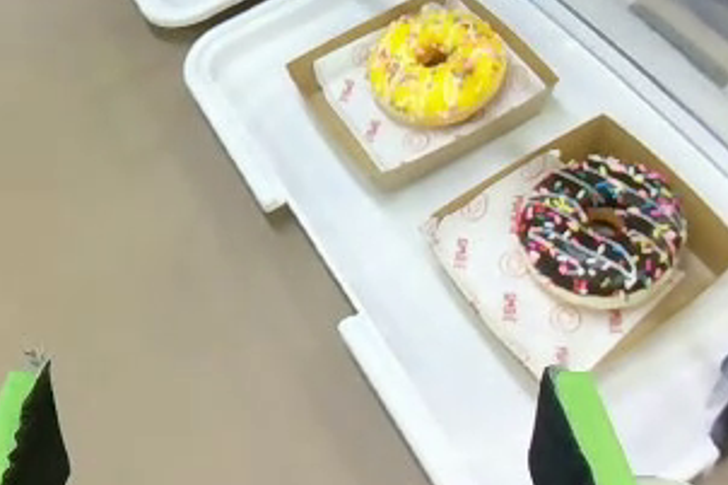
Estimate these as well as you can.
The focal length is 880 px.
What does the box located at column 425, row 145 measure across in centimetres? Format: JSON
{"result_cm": 14.4}
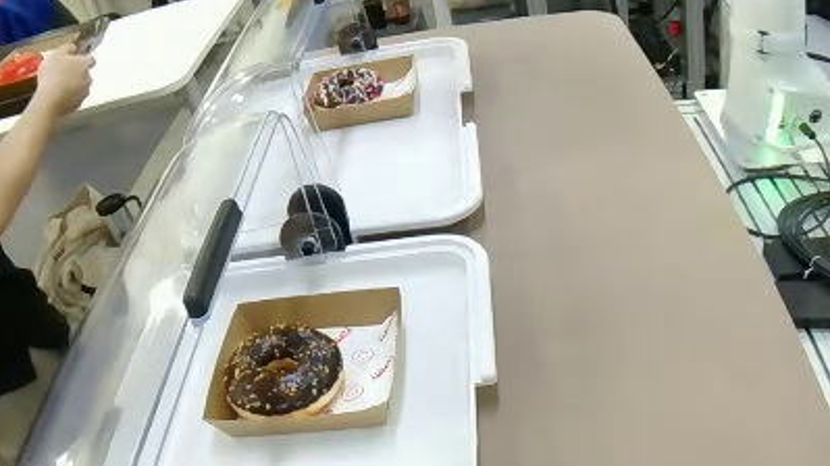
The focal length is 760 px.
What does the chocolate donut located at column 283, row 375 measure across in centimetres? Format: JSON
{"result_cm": 8.9}
